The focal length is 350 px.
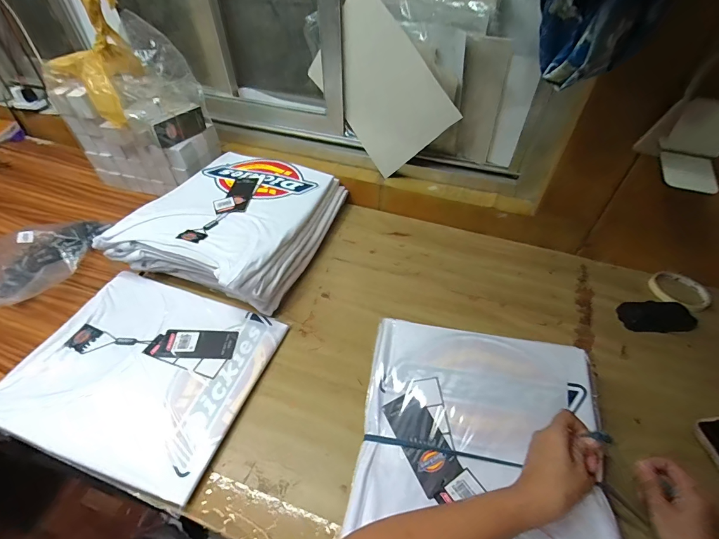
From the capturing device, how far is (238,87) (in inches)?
32.95

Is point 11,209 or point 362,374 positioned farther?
point 11,209

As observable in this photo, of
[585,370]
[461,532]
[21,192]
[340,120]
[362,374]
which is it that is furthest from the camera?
[21,192]

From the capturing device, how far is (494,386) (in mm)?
437

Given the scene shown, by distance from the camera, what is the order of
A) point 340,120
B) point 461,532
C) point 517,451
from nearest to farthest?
point 461,532, point 517,451, point 340,120

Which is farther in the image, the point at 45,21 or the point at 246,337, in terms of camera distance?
the point at 45,21

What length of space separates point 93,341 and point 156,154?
401 mm

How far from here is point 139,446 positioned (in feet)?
1.40

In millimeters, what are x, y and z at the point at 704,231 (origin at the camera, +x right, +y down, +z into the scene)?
(644, -72, 660)

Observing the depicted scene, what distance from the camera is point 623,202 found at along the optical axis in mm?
703

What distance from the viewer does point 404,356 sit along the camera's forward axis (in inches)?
18.41

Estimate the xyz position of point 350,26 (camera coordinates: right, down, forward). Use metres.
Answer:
(-0.015, -0.429, 0.623)

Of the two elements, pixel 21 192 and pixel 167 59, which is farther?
pixel 21 192

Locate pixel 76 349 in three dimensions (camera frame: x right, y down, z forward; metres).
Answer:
(-0.413, 0.116, 0.515)

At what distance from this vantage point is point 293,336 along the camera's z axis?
0.56 meters

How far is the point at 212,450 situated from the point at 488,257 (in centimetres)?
54.8

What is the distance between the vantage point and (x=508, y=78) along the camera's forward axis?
0.57 meters

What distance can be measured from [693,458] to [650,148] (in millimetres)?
414

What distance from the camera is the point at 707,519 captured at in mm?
329

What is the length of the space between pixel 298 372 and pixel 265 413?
71mm

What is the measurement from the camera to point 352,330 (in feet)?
1.84

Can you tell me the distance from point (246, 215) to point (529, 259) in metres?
0.53

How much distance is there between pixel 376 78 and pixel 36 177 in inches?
33.75
